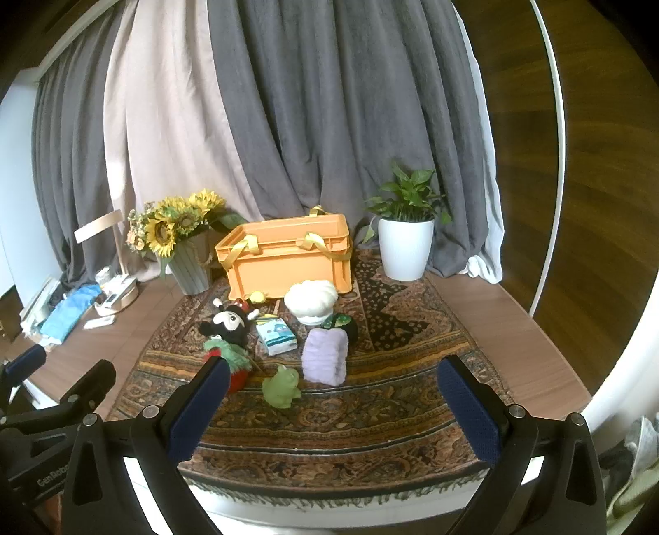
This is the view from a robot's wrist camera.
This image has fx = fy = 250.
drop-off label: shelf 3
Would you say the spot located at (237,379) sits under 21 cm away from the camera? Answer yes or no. No
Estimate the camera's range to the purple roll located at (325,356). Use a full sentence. Seen from the camera, the purple roll located at (325,356) lies at a depth of 34.5 cm.
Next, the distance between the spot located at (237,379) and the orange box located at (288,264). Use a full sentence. A straight line from the spot located at (237,379) to the orange box located at (288,264) would be 28.0 cm long.
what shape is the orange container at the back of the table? rectangular box
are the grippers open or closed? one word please open
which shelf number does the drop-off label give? shelf 3
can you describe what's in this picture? a two-armed gripper setup faces a table with a patterned rug holding an orange bin, some soft toys and other small items, with sunflowers, a potted plant and curtains behind.
